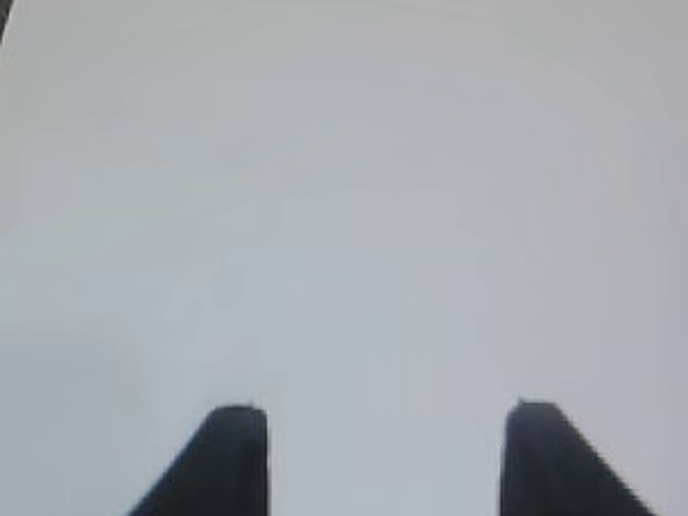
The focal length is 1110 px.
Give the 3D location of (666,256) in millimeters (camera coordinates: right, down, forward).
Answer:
(105, 0, 364)

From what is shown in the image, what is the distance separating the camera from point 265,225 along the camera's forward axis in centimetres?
41.3

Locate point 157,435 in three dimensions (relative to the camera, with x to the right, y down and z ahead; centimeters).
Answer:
(-6.4, 6.1, 38.9)

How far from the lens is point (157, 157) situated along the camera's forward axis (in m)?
0.442

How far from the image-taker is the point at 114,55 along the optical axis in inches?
18.57

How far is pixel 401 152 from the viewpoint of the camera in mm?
410

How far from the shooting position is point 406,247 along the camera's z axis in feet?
1.286

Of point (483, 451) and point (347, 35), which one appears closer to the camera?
point (483, 451)

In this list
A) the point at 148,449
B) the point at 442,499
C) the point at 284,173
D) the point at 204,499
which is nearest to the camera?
the point at 204,499

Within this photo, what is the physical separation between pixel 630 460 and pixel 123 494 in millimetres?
167

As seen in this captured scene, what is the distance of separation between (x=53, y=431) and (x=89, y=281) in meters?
0.057

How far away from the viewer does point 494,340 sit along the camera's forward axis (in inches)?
14.49

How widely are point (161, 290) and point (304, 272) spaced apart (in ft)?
0.181

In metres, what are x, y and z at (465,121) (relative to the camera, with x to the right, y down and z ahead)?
(0.045, -0.051, 0.408)

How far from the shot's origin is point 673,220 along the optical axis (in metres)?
0.369

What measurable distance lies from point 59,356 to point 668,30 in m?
0.252

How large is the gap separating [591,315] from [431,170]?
8.1 cm

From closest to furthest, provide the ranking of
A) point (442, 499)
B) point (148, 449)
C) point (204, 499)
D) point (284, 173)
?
point (204, 499) → point (442, 499) → point (148, 449) → point (284, 173)

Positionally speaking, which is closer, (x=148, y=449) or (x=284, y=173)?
(x=148, y=449)

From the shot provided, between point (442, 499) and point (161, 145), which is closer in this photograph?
point (442, 499)

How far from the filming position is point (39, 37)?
489mm

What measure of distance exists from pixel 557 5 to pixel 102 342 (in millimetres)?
212

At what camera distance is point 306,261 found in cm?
40.1
